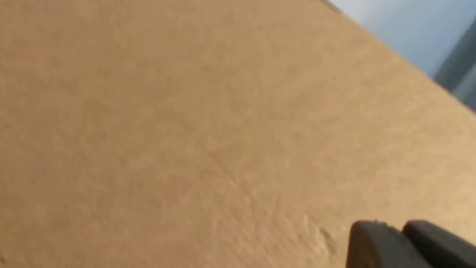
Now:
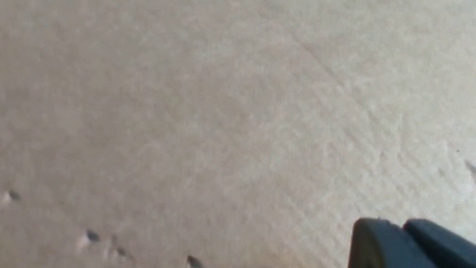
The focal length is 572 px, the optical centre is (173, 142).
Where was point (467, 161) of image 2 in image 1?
[321, 228]
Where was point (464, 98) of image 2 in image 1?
[328, 185]
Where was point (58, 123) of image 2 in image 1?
[32, 215]
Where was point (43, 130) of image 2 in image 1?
[22, 219]
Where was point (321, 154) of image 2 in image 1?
[211, 228]
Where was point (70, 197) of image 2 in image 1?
[37, 260]
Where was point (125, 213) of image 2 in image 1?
out of view
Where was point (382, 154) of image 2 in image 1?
[257, 227]
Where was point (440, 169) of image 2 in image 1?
[299, 234]
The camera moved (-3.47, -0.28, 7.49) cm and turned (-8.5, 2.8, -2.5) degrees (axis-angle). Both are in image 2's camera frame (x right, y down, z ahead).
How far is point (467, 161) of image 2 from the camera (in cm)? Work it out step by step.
Same point in image 1: (321, 228)
Lens distortion: small
Without the rotation = (321, 228) rotated by (8.5, -2.8, 2.5) degrees = (288, 148)
Shift in x = 288 - 467 = -179 px
Pixels from centre = 288 - 173 = 115 px
Depth = (focal length × move right - pixels from centre × move ahead) / shift = (572 × (-3.47) - 115 × 7.49) / (-179) = (-1984.84 - 861.35) / (-179) = -2846.19 / (-179) = 15.9 cm
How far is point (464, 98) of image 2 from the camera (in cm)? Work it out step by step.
Same point in image 1: (328, 185)
Lens distortion: small
Without the rotation = (328, 185) rotated by (8.5, -2.8, 2.5) degrees = (298, 106)
Shift in x = 298 - 464 = -166 px
Pixels from centre = 298 - 173 = 125 px
Depth = (focal length × move right - pixels from centre × move ahead) / shift = (572 × (-3.47) - 125 × 7.49) / (-166) = (-1984.84 - 936.25) / (-166) = -2921.09 / (-166) = 17.6 cm
